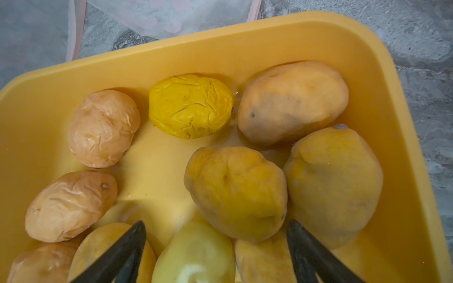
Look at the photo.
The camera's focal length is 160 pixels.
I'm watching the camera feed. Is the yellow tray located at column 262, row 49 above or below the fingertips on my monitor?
above
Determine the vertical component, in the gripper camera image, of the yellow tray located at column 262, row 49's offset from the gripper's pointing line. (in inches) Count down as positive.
-3.6
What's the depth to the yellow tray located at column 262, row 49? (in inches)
5.4
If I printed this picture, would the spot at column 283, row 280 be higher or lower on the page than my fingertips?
lower
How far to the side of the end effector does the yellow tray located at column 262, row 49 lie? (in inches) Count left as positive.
-1.5
